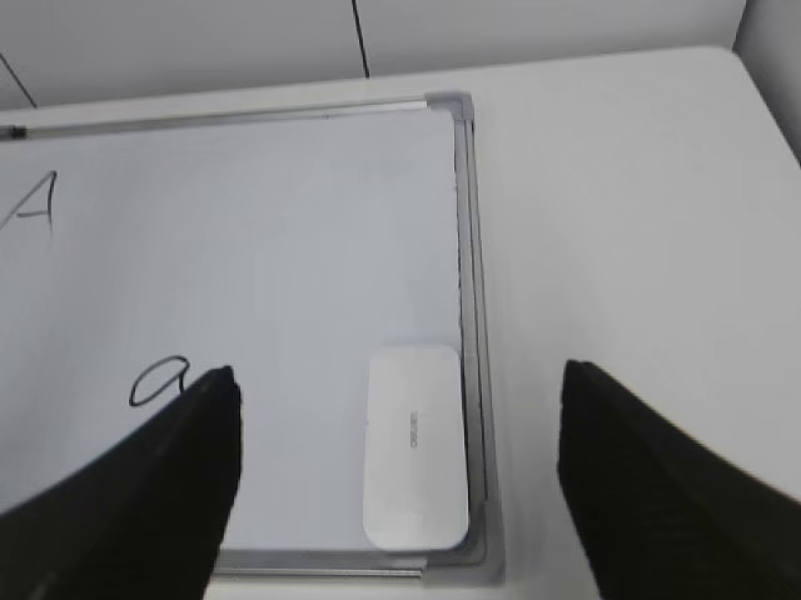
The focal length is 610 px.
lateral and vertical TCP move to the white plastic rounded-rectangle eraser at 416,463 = Right 0.014 m and down 0.184 m.
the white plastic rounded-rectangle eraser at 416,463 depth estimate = 0.374 m.
